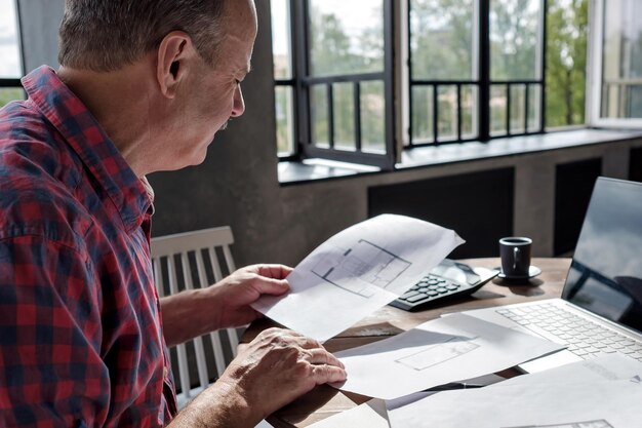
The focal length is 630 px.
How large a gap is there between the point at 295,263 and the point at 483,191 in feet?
4.81

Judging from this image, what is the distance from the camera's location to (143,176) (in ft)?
3.06

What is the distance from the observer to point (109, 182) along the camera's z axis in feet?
2.54

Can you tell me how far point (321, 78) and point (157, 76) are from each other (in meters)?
2.55

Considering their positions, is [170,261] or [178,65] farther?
[170,261]

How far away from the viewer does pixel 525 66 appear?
5.09 metres

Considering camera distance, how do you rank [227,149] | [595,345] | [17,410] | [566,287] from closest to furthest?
1. [17,410]
2. [595,345]
3. [566,287]
4. [227,149]

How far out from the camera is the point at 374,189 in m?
3.05

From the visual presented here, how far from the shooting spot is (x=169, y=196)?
234 centimetres

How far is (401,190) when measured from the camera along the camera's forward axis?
3.18 meters

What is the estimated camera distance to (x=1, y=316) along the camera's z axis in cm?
59

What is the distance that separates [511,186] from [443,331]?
2986 mm

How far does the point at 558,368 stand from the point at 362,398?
275mm

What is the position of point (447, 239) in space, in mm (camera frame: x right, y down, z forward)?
(248, 50, 1225)

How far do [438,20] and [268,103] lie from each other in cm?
214

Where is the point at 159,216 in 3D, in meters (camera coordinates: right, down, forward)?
(-0.60, 0.01, 2.33)

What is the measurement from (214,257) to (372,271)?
83 centimetres

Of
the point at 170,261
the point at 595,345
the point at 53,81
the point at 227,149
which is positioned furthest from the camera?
the point at 227,149

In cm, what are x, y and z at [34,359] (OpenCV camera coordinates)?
(-28, 14, 61)

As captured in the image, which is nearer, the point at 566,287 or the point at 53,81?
the point at 53,81

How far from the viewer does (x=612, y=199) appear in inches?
43.7

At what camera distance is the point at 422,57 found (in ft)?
13.8

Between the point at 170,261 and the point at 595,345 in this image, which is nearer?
the point at 595,345
